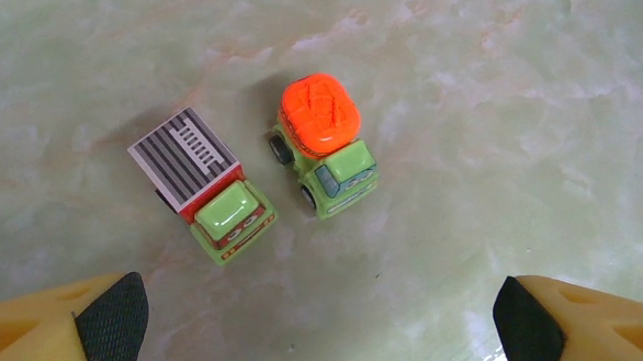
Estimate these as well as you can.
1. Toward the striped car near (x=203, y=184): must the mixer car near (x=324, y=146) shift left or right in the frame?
left
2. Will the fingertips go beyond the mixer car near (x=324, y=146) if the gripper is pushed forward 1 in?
no
